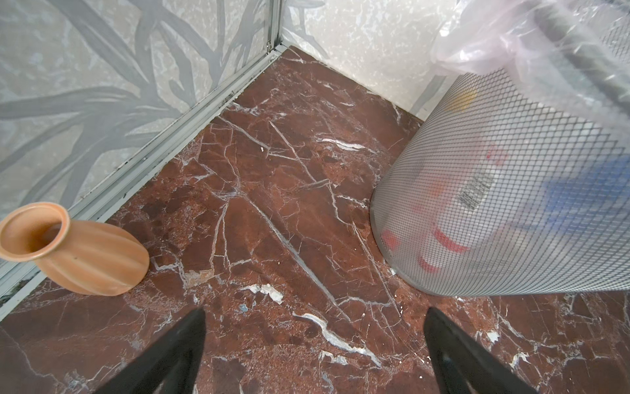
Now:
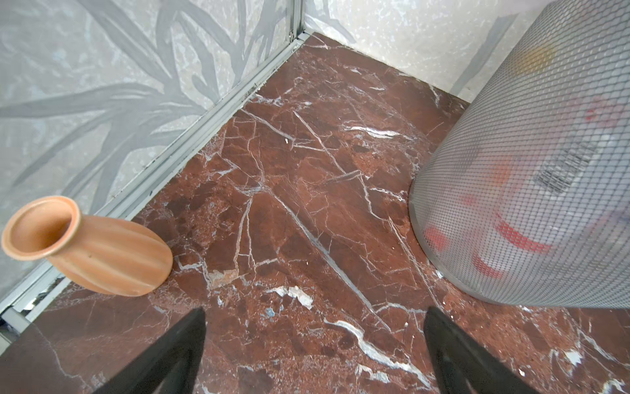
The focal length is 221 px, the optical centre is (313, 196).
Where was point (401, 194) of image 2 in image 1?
[363, 201]
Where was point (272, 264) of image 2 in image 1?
[246, 264]
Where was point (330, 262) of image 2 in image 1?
[299, 262]
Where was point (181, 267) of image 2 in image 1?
[157, 268]
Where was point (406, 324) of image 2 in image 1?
[363, 314]
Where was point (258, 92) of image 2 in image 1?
[235, 100]
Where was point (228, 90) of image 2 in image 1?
[205, 95]
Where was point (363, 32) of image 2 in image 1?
[335, 50]
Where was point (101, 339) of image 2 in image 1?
[74, 338]
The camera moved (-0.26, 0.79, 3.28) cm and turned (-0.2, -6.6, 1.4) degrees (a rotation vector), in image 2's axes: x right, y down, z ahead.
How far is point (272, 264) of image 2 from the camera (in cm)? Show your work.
Same point in image 1: (246, 264)
Lens distortion: small
Corrected for the turn = (246, 264) rotated by (0.2, 6.6, -1.4) degrees = (275, 263)
Parallax in x = 275 - 272 = 3 px, too small to triangulate
Depth by eye ≈ 26.7 cm
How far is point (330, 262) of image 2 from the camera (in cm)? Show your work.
Same point in image 1: (299, 262)
Lens distortion: small
Corrected for the turn = (299, 262) rotated by (0.2, 6.6, -1.4) degrees = (326, 261)
Parallax in x = 326 - 330 = -4 px, too small to triangulate
Depth by eye ≈ 27.7 cm
